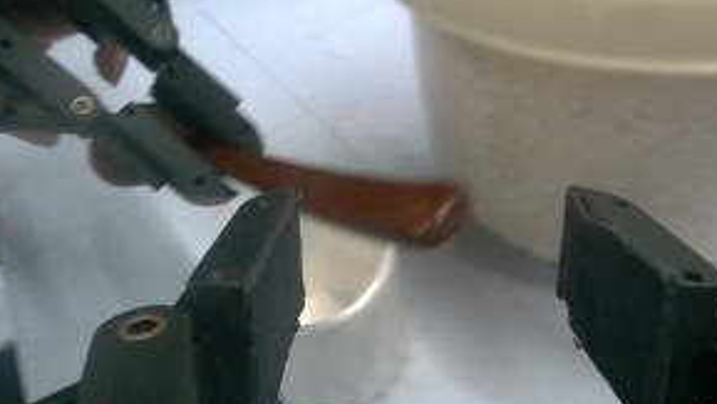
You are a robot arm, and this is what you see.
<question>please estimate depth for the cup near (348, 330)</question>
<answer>The cup near (348, 330) sits about 17.2 centimeters away.</answer>
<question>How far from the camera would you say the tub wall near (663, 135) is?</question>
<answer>15.7 centimeters.</answer>
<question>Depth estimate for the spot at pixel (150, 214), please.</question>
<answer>The camera is 31.5 centimeters from the spot at pixel (150, 214).</answer>
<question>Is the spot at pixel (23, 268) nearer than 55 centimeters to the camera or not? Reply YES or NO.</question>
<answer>YES</answer>
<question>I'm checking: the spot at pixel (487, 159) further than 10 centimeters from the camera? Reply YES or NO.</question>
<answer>YES</answer>
